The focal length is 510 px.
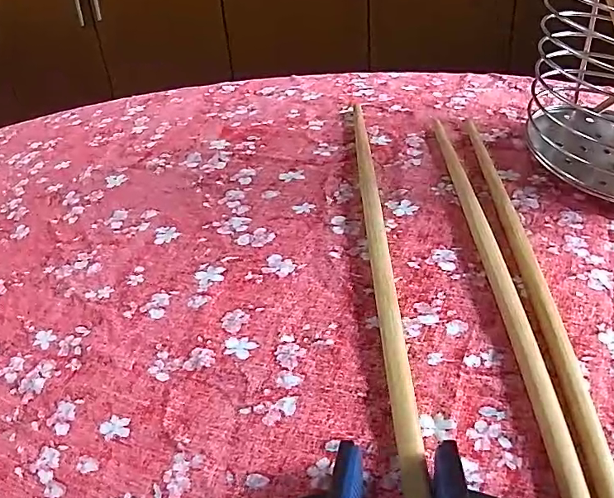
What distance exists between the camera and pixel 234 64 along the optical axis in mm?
1354

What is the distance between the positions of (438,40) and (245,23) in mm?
508

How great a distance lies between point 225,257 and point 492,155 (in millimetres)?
130

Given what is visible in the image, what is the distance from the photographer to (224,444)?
5.22 inches

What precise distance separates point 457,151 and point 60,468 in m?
0.207

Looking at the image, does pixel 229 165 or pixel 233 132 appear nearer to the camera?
pixel 229 165

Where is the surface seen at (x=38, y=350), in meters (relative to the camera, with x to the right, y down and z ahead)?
(-0.101, 0.033, 0.168)

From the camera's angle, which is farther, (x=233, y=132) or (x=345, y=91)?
(x=345, y=91)

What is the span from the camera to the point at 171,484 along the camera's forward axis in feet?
0.409

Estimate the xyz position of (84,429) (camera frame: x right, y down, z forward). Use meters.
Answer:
(-0.071, 0.052, 0.141)

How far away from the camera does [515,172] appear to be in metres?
0.215

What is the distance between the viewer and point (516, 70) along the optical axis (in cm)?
128.4

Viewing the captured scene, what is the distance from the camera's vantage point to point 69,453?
13.5 centimetres

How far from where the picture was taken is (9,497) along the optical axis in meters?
0.125

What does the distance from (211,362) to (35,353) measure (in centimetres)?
7.3

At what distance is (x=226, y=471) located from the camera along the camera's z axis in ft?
0.414

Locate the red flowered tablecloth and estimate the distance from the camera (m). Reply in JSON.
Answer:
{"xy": [71, 307], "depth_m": 0.183}

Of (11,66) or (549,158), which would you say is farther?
(11,66)
